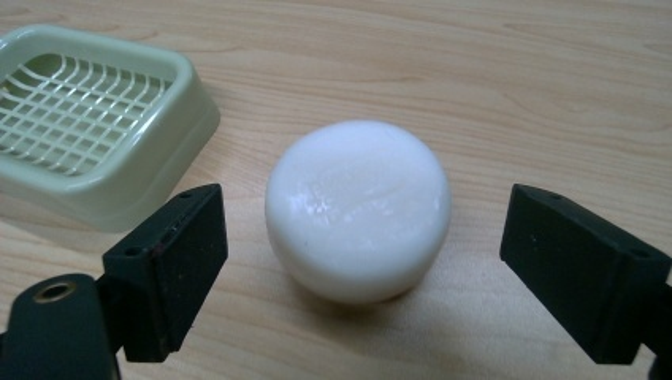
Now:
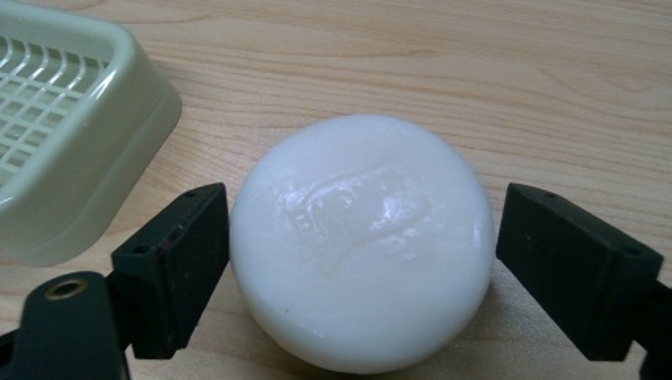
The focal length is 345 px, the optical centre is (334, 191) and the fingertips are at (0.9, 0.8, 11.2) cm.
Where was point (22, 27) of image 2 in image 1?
[103, 54]
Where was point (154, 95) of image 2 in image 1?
[201, 108]
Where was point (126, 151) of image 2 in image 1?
[179, 147]
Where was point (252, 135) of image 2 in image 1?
[276, 139]
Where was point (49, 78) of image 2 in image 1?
[121, 92]
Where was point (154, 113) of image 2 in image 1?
[201, 120]
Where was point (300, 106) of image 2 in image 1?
[313, 118]
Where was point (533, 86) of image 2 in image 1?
[497, 106]
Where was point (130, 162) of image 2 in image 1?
[182, 156]
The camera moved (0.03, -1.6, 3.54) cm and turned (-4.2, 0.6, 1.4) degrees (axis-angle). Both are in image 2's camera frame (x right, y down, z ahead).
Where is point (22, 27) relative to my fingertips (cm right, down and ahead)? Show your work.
Match in image 1: (103, 54)
Lens distortion: small
Corrected for the turn = (103, 54) rotated by (4.2, -0.6, -1.4) degrees = (86, 29)
Shift in x = 86 − 22 = 64 px
Pixels from centre = 86 − 334 = -248 px
Depth = (focal length × move right − pixels from centre × move ahead) / shift = (345 × 0.03 − (-248) × 3.54) / 64 = (10.35 − (-877.92)) / 64 = 888.27 / 64 = 13.9 cm
Right of the camera = (x − centre x) × depth / focal length = (22 − 334) × 13.9 / 345 = -12.6 cm
Down from the camera = (y − centre y) × depth / focal length = (27 − 191) × 13.9 / 345 = -6.6 cm
From the fingertips = (right, down, depth) − fingertips = (-12.6, -6.6, 13.9) − (0.9, 0.8, 11.2) = (-13.5, -7.4, 2.7) cm
Is that point where the fingertips would close? no
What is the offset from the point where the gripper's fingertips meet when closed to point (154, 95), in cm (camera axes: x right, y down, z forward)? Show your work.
Match in image 1: (201, 108)
Lens distortion: small
Corrected for the turn = (201, 108) rotated by (4.2, -0.6, -1.4) degrees = (192, 84)
Shift in x = 192 − 154 = 38 px
Pixels from centre = 192 − 334 = -142 px
Depth = (focal length × move right − pixels from centre × move ahead) / shift = (345 × 0.03 − (-142) × 3.54) / 38 = (10.35 − (-502.68)) / 38 = 513.03 / 38 = 13.5 cm
Right of the camera = (x − centre x) × depth / focal length = (154 − 334) × 13.5 / 345 = -7.0 cm
Down from the camera = (y − centre y) × depth / focal length = (95 − 191) × 13.5 / 345 = -3.8 cm
From the fingertips = (right, down, depth) − fingertips = (-7.0, -3.8, 13.5) − (0.9, 0.8, 11.2) = (-7.9, -4.6, 2.3) cm
Is that point where the fingertips would close? no
